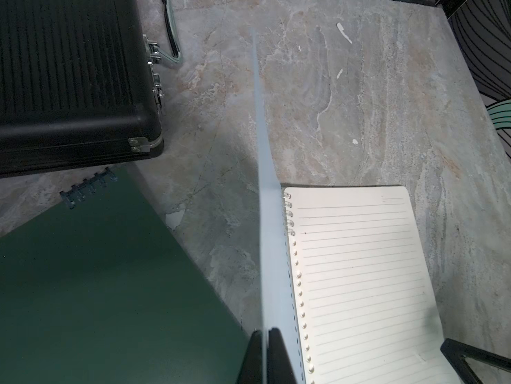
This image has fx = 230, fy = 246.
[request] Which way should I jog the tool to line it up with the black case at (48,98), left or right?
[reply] left
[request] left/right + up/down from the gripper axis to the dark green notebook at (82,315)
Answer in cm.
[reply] 14.7 cm to the left / 7.0 cm down
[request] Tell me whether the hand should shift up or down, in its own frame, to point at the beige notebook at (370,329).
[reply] down
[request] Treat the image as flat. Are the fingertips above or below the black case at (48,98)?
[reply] below
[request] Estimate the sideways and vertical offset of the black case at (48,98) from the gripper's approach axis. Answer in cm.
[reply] 15.5 cm to the left / 7.7 cm up
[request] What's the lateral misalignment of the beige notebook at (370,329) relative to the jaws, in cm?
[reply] 11.2 cm to the right
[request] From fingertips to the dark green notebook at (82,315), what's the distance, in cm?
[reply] about 17.5 cm
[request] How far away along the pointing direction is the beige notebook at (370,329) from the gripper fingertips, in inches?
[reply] about 4.1 in
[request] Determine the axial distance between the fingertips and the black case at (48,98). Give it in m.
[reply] about 0.116 m
